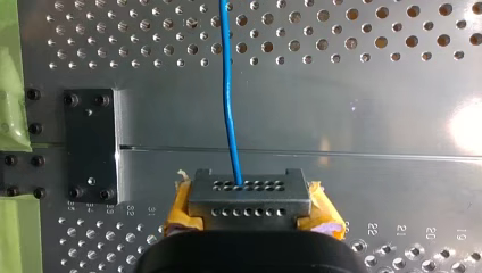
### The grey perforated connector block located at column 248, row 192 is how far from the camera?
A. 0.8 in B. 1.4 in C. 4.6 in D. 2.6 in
C. 4.6 in

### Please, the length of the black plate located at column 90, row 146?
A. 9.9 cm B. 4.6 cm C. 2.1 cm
A. 9.9 cm

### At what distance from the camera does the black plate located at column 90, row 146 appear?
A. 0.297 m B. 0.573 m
A. 0.297 m

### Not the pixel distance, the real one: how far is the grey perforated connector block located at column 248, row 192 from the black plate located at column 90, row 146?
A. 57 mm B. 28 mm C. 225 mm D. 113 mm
C. 225 mm

